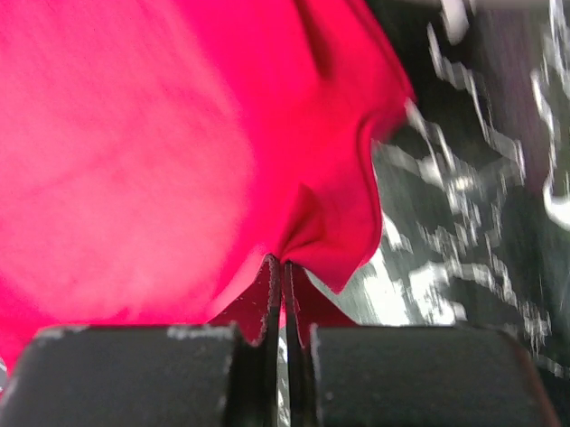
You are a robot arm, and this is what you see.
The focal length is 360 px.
Operator: What's the camera's distance to the surface at <439, 62>? Give it in centimetres. Digits only.
Robot: 14.1
Operator: checking depth order, the surface at <373, 396> or the surface at <108, 160> nearer the camera?
Robot: surface at <373, 396>
Operator: Is it the surface at <459, 29> or the surface at <303, 176> that's closer to the camera?
Robot: surface at <459, 29>
Operator: I need to know which is nearer the camera, the surface at <507, 254> or the surface at <71, 143>.
Robot: surface at <507, 254>
Operator: Based on this photo, what's the distance between the surface at <507, 254> and the surface at <108, 160>? Give it in centimetres. Digits only.
Robot: 23.5
